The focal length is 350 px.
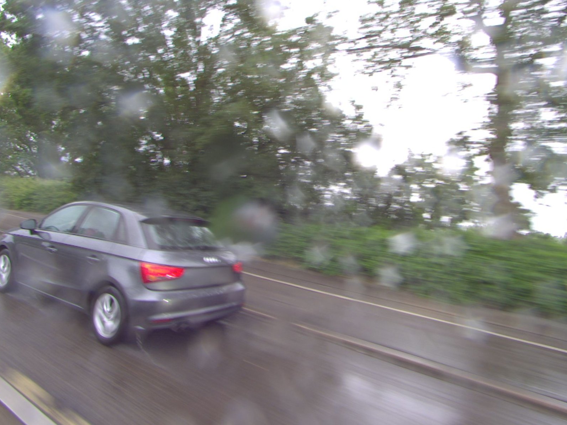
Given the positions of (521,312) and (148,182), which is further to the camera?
(148,182)

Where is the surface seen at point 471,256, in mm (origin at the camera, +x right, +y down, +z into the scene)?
(4179, 951, 7510)

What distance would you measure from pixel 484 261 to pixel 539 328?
1562 millimetres

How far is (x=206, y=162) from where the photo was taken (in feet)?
37.9

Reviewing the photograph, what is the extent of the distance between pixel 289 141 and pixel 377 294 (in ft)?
20.8

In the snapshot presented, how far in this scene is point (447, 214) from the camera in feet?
49.1

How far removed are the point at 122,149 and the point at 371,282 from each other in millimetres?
11449

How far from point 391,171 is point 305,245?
6.09 meters

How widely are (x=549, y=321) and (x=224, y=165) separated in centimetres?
1002

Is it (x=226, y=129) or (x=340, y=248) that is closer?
(x=340, y=248)

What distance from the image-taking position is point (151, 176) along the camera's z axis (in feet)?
45.4

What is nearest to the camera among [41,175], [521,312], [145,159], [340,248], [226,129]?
[521,312]

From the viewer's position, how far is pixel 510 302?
6.88 meters

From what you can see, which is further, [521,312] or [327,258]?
[327,258]

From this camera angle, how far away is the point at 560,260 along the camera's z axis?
6.69 m

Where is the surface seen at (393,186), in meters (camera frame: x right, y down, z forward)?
(4.40, -0.99, 13.73)

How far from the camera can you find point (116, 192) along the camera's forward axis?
48.7 feet

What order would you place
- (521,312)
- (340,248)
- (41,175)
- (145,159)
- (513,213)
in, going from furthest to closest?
(41,175) > (145,159) > (340,248) > (513,213) > (521,312)

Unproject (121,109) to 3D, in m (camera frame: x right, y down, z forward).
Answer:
(-7.27, -4.45, 16.31)

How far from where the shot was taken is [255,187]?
1153 centimetres

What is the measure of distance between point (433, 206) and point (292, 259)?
6.35m

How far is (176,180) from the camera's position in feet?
42.0

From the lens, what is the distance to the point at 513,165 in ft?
25.5
